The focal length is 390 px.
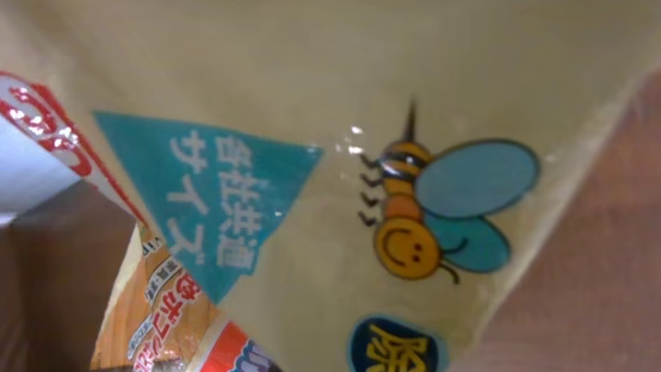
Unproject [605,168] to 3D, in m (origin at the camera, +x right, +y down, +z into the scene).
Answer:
(0.128, -0.008, 0.178)

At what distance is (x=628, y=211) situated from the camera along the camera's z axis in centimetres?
17.2

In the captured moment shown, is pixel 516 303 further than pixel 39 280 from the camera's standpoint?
No

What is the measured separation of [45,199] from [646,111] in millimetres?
768

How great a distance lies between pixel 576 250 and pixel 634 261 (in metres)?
0.02

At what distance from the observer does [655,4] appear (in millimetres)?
168

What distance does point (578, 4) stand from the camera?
17.9 centimetres

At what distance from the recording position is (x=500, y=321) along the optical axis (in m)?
0.20

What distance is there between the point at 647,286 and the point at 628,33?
0.11 m

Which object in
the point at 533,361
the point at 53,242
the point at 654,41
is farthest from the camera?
the point at 53,242

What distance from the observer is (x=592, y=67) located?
0.18 metres

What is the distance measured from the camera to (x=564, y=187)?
18.6 centimetres

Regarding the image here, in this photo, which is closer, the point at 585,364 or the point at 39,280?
the point at 585,364

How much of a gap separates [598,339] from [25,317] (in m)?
0.87

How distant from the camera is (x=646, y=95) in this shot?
169 mm

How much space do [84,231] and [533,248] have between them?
57.5cm

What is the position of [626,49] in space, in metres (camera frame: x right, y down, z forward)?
(0.134, -0.062, 0.174)

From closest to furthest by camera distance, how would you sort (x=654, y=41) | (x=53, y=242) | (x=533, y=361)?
(x=654, y=41), (x=533, y=361), (x=53, y=242)

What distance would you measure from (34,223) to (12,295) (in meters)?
0.14

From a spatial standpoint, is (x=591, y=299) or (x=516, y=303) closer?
(x=591, y=299)

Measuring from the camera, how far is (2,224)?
70.5cm

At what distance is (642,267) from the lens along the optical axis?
168 mm

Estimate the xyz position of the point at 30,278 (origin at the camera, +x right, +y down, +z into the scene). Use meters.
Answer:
(-0.539, 0.166, 0.688)
